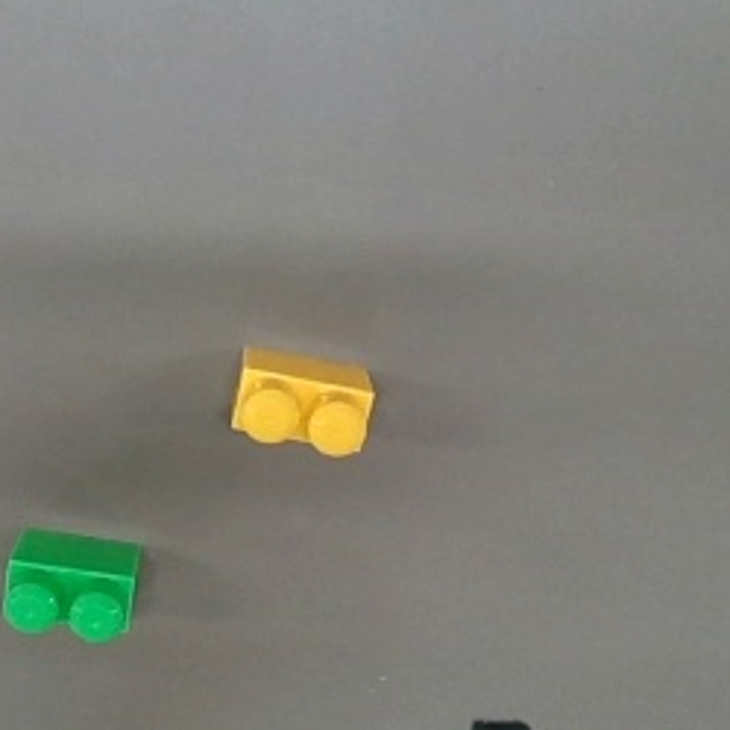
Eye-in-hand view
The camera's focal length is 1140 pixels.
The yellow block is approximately 59 mm in width.
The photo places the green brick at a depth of 552 mm.
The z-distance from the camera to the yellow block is 522 mm.
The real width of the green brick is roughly 63 mm.
